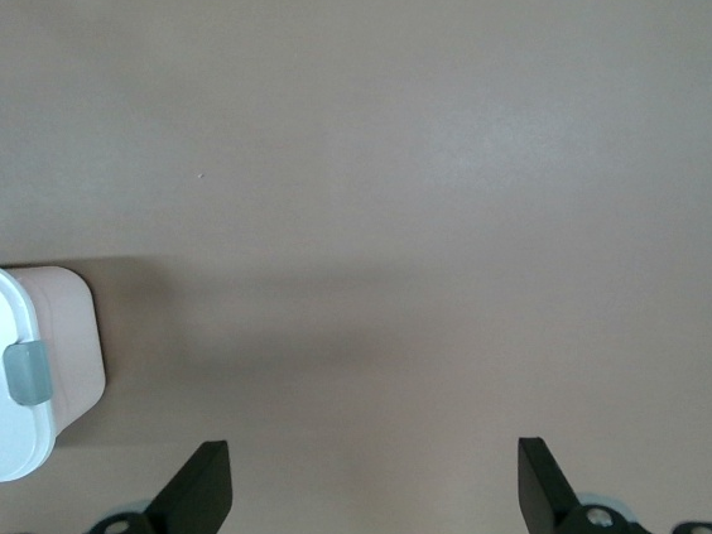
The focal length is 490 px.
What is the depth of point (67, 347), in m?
0.560
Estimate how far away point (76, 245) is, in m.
0.626
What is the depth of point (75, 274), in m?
0.621
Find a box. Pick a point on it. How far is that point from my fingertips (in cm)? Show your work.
Where the fingertips would meet: at (374, 448), depth ~ 16.4 cm
Box: at (39, 359), depth ~ 50.0 cm
Ahead = object depth - fingertip depth = 50.0 - 16.4 = 33.6 cm
Right of the fingertips ~ -36.9 cm
Down from the fingertips ~ 3.2 cm
Straight-line distance = sqrt(ahead**2 + right**2 + down**2) = sqrt(33.6**2 + (-36.9)**2 + 3.2**2) = 50.0 cm
